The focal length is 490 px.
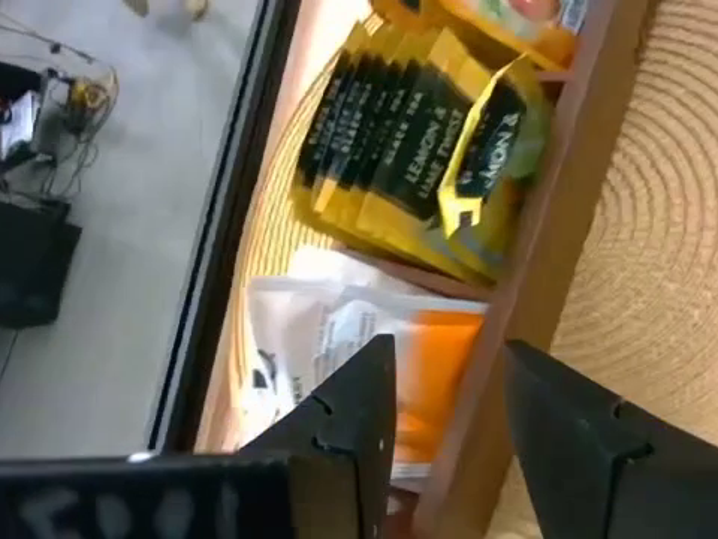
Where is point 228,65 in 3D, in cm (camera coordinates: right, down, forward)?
(-50.9, -80.4, 197.2)

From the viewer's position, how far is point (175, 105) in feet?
6.880

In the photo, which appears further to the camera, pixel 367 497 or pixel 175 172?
pixel 175 172

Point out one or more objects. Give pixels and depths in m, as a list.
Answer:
- wooden tray (564, 193): 0.158 m

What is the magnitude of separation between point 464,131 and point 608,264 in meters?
0.078

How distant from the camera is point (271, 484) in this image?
0.119 ft

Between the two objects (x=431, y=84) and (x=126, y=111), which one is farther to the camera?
(x=126, y=111)

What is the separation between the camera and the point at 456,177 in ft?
0.488

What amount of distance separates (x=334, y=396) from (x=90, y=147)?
2.710 meters

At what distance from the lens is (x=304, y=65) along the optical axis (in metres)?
0.308

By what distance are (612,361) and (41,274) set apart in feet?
7.787

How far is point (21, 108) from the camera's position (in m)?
2.547

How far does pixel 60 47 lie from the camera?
2.838 m

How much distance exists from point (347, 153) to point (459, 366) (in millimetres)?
79

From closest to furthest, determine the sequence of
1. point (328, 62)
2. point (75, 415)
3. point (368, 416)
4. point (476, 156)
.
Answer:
point (368, 416), point (476, 156), point (328, 62), point (75, 415)

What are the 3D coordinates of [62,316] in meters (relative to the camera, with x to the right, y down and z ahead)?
(-1.221, 0.196, 2.133)

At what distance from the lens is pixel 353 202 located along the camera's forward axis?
157 millimetres

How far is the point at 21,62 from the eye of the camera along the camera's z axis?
2620mm
